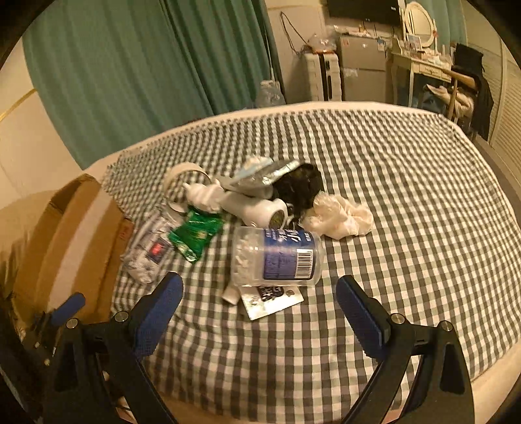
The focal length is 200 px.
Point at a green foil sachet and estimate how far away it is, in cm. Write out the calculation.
Pixel: (195, 236)
Edges: (179, 253), (207, 212)
Span in the image = sqrt((207 - 179)^2 + (253 - 212)^2) = 50 px
True span ≈ 7.2 cm
Depth = focal length * true span / span in the image = 200 * 7.2 / 50 = 28.8 cm
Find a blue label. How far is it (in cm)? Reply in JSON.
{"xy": [276, 259], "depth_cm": 17.9}
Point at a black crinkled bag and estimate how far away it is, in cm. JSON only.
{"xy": [299, 187], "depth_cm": 25.3}
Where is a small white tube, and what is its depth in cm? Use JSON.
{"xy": [232, 293], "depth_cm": 22.6}
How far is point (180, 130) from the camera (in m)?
0.53
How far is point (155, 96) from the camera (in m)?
1.15
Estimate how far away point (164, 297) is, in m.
0.09
